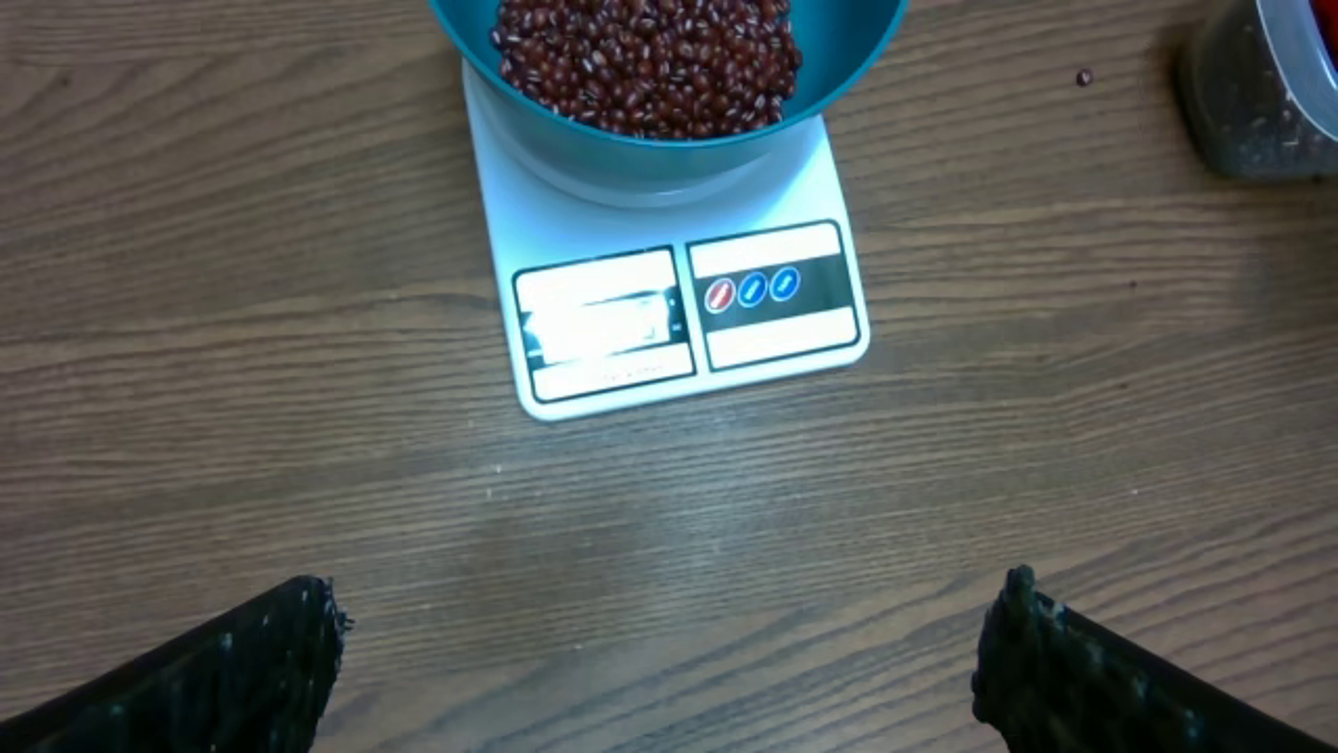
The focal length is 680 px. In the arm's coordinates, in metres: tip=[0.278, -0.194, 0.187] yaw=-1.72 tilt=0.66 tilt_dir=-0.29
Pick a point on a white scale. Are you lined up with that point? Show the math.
White scale: at (500, 231)
Going straight down, the gripper lands at: (618, 546)
Offset right in the picture ≈ -0.053 m
Offset up in the picture ≈ 0.128 m
Picture right, in the arm's axes = (cos(yaw), sin(yaw)) = (cos(-1.72), sin(-1.72)) = (-0.149, -0.989)
Picture up, in the arm's axes = (-sin(yaw), cos(yaw)) = (0.989, -0.149)
Move = offset right × picture right + offset up × picture up = -0.053 × (-0.149, -0.989) + 0.128 × (0.989, -0.149) = (0.134, 0.033) m
New position = tip + move = (0.278, -0.194) + (0.134, 0.033) = (0.412, -0.161) m
Distance to move = √(0.134² + 0.033²) = 0.138 m
Lined up (within 0.02 m)? 0.138 ≥ 0.02, so no
